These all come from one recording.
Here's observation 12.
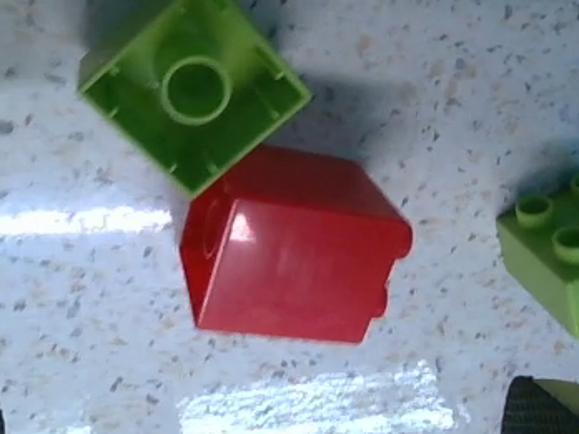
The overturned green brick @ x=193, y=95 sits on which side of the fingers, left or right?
To center on the overturned green brick @ x=193, y=95, the arm must translate left.
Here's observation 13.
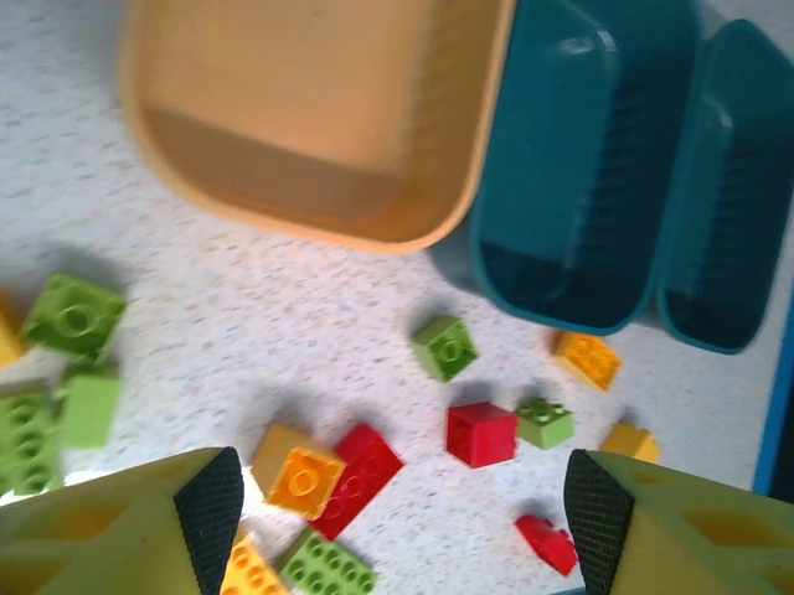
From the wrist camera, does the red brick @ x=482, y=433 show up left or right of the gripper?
Relative to the gripper, the red brick @ x=482, y=433 is on the right.
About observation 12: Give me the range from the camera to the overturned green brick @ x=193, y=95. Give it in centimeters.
Seen from the camera, the overturned green brick @ x=193, y=95 lies at a depth of 12.4cm.
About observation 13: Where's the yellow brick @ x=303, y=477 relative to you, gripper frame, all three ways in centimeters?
Expressed in the hand's own frame, the displacement to the yellow brick @ x=303, y=477 is 5.2cm left, 12.3cm down and 11.1cm forward.
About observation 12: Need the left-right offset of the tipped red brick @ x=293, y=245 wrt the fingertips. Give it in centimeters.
For the fingers to line up with the tipped red brick @ x=293, y=245, the hand should shift 0.8cm right.
